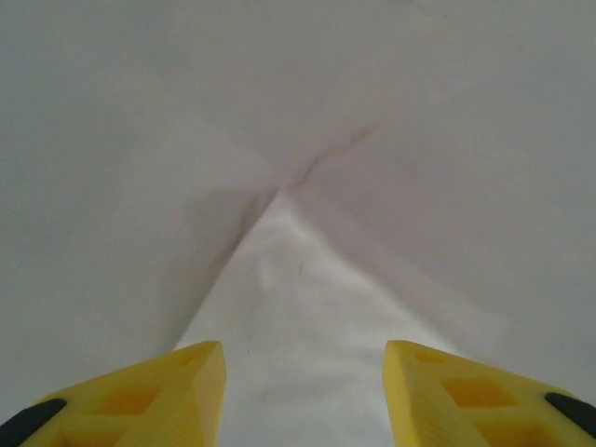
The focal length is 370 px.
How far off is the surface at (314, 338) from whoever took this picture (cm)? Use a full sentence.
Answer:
Relative to the camera, the surface at (314, 338) sits at a depth of 16.4 cm.
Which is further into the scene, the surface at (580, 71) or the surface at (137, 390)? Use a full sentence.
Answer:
From the camera's viewpoint, the farther of the surface at (580, 71) and the surface at (137, 390) is the surface at (580, 71).
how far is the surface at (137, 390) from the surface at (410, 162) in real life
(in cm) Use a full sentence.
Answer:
The estimated distance from the surface at (137, 390) to the surface at (410, 162) is 14.3 cm.
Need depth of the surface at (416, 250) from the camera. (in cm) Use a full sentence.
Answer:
By my estimate, the surface at (416, 250) is 17.2 cm from the camera.
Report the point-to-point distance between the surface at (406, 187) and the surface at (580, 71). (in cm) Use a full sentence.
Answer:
The surface at (406, 187) and the surface at (580, 71) are 11.5 cm apart.
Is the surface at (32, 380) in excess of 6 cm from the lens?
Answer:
Yep
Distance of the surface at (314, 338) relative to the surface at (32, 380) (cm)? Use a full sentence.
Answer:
Measured point to point, the surface at (32, 380) and the surface at (314, 338) are 11.4 cm apart.
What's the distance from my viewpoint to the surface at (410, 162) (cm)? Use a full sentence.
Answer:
Looking through the camera, the surface at (410, 162) is about 17.0 cm away.
